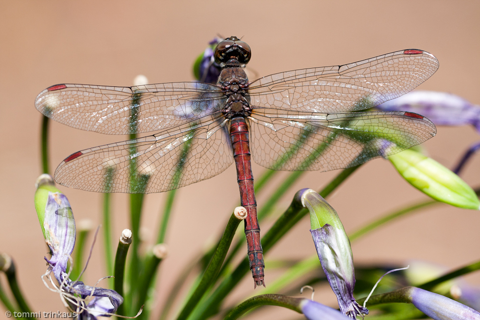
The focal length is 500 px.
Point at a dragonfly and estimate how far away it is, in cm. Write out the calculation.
Pixel: (239, 125)
Opposite edges: (64, 160), (426, 119)
Apparent span = sqrt((426 - 64)^2 + (160 - 119)^2) = 364 px
Physical span ≈ 6.2 cm
Distance from the camera = focal length * physical span / apparent span = 500 * 6.2 / 364 = 8.5 cm
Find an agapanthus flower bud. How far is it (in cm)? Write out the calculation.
Pixel: (55, 223)
Opposite edges: (45, 174), (63, 279)
Apparent span = sqrt((63 - 45)^2 + (279 - 174)^2) = 107 px
Physical span ≈ 1.4 cm
Distance from the camera = focal length * physical span / apparent span = 500 * 1.4 / 107 = 6.5 cm
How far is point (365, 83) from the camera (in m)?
0.085
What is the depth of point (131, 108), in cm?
8.4
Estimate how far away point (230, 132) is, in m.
0.088
